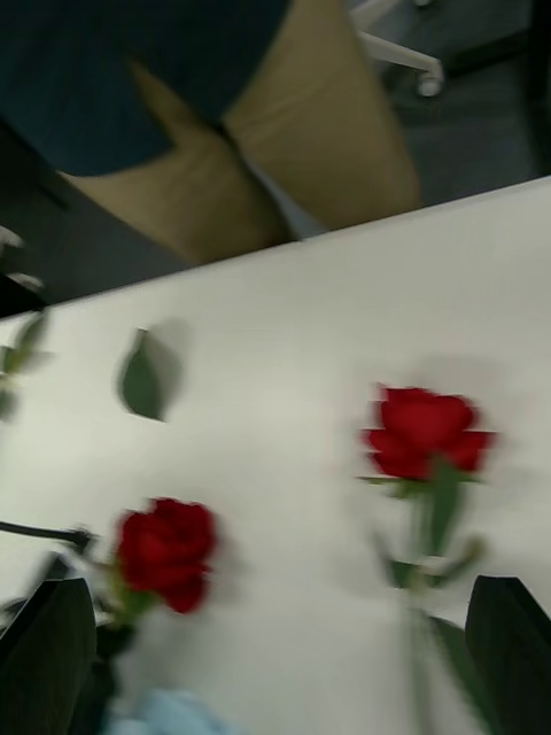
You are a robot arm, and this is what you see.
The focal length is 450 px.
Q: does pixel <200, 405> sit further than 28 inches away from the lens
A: No.
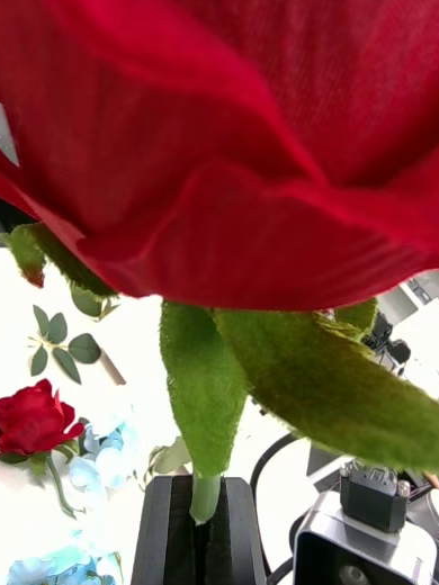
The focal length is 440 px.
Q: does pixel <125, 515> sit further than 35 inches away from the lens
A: No.
